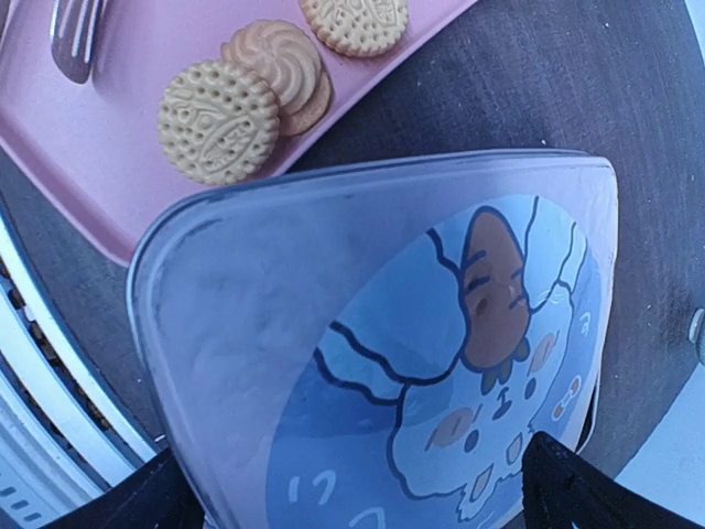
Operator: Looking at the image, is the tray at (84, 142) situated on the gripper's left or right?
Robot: left
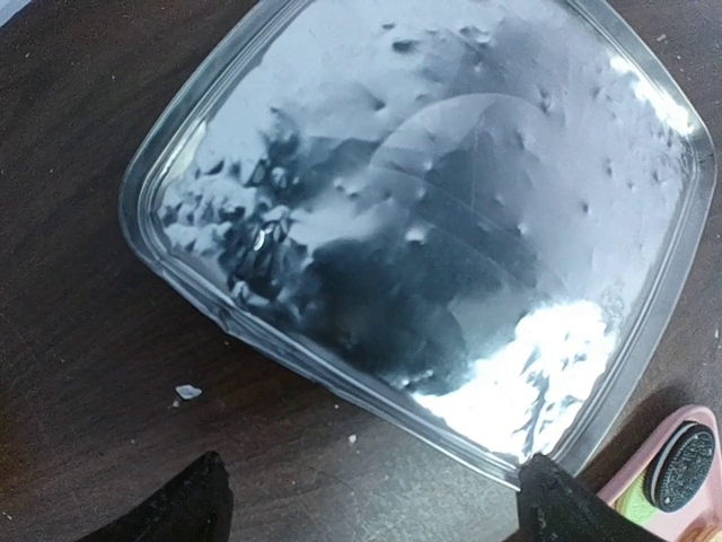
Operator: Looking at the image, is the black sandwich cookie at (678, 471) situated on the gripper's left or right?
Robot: right
